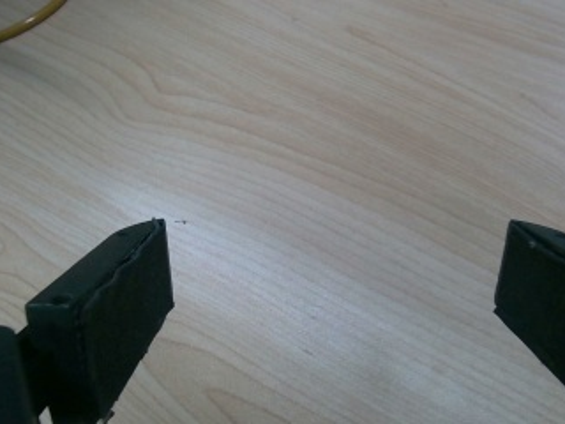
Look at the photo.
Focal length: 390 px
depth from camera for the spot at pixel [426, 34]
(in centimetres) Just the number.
25.0
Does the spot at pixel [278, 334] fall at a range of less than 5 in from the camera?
no
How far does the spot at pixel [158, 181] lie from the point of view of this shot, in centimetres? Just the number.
20.5
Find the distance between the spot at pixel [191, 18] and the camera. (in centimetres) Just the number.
26.2
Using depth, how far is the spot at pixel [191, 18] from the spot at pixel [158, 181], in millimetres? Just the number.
128
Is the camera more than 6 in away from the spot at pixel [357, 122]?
yes
